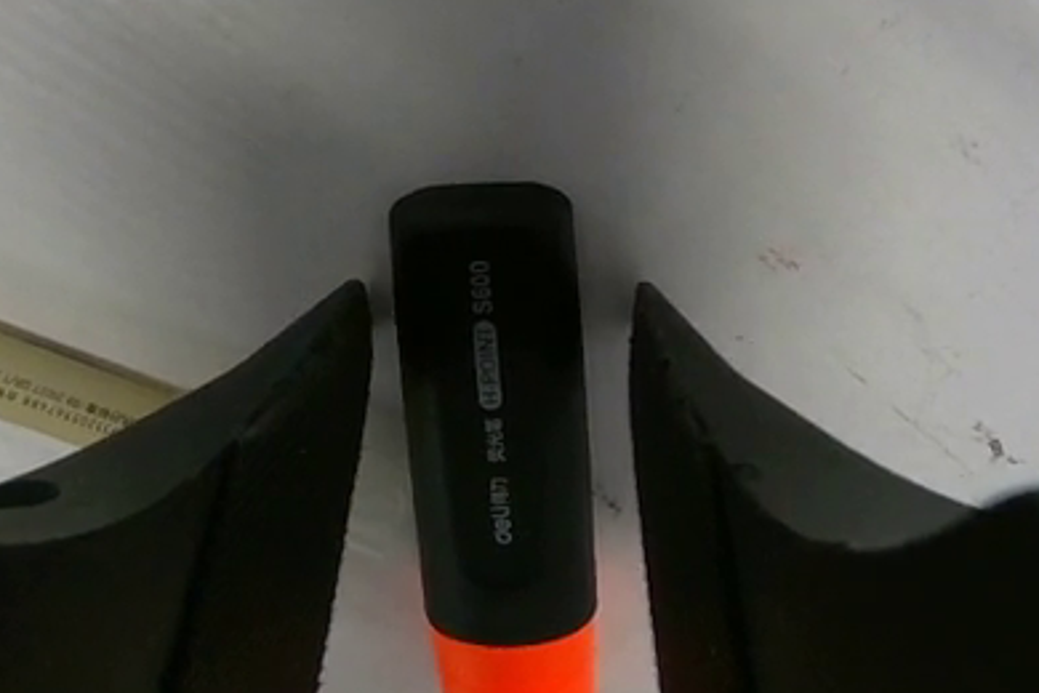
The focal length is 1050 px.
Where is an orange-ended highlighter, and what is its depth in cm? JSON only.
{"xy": [483, 254], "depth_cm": 13.4}
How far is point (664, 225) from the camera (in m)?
0.144
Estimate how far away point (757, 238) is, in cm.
14.5
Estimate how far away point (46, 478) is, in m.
0.079
